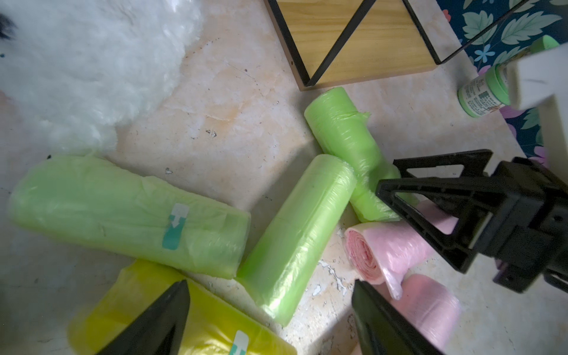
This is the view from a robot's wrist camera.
by how far is the green roll located at (344, 135) above or below the gripper axis in the wrist cam image
Measure in inches. up by 1.4 inches
Along the viewing direction, how far away is the green roll located at (344, 135) (inches)? 7.8 inches
distance camera the yellow roll located at (215, 325)
Measure in inches. 5.0 inches
how much to nudge the hand left or right for the yellow roll located at (215, 325)
Measure in inches. left by 1.5 inches
Which way in the onboard image, up or down, gets the tool pointing at the yellow roll located at (215, 325)? down
Measure the sideways offset of the green roll located at (344, 135) from the jaws. Measure in inches. right by 2.7 inches
